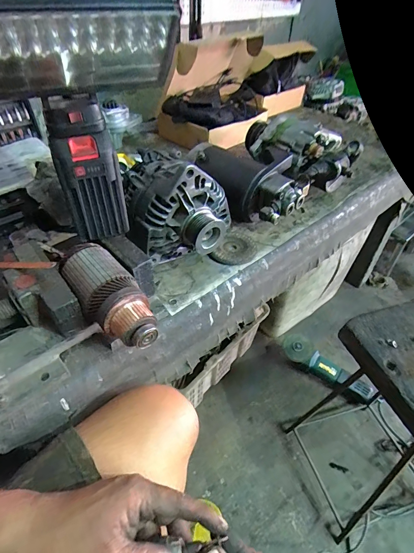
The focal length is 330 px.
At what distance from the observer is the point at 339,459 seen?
0.881 metres

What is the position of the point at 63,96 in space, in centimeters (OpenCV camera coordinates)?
(-16.3, -20.3, 37.1)

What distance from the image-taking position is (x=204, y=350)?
1.959ft

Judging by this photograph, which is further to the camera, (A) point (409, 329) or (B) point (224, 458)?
(B) point (224, 458)

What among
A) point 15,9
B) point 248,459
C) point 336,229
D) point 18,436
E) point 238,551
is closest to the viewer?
point 15,9

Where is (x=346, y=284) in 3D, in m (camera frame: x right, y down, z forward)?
(0.553, 0.033, 1.298)

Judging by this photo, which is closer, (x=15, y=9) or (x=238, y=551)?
(x=15, y=9)

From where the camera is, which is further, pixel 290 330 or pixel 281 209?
pixel 290 330

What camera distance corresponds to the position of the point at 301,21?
1.324 metres

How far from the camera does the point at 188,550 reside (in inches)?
11.62

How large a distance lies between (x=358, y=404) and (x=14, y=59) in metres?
1.081

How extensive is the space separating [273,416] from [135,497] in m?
0.745

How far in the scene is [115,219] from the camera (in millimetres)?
456

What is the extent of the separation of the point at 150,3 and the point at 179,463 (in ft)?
1.583

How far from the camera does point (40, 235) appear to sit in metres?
0.629

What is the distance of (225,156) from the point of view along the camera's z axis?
26.84 inches

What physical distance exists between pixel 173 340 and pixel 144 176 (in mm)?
263

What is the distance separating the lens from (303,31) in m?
1.369

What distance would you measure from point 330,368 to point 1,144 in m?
1.076

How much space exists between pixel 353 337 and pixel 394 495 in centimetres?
52.1

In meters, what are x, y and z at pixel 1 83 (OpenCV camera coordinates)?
(-0.201, -0.189, 0.321)

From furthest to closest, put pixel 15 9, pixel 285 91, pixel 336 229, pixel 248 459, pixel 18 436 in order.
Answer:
pixel 285 91 > pixel 248 459 > pixel 336 229 > pixel 18 436 > pixel 15 9

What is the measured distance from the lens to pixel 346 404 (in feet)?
3.196
